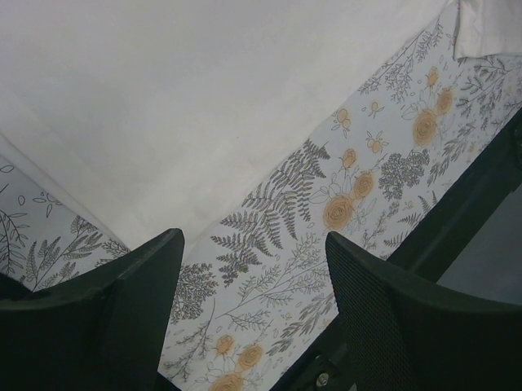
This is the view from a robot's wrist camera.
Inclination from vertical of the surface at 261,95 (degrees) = 90 degrees
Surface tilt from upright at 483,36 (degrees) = 89 degrees
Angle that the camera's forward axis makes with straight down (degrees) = 34 degrees
